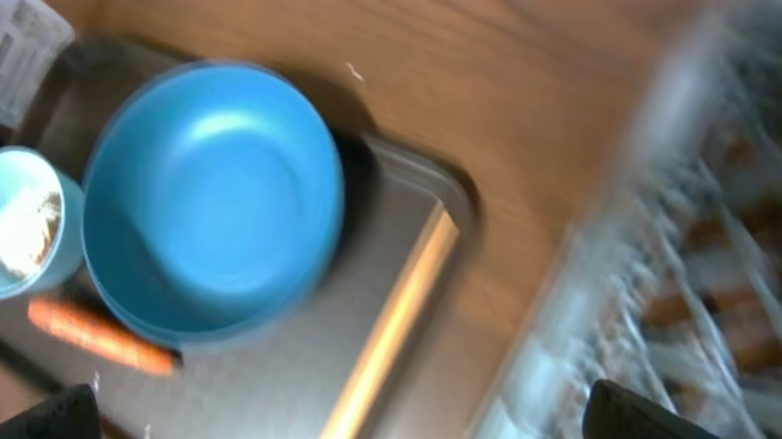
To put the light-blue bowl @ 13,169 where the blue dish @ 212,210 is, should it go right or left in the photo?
right
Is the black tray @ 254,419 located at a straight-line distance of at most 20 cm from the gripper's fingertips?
nope
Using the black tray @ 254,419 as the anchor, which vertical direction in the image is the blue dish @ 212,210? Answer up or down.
up
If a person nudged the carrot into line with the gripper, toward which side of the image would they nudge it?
right
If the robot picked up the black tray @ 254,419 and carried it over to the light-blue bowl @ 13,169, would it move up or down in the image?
up
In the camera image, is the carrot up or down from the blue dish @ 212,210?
down
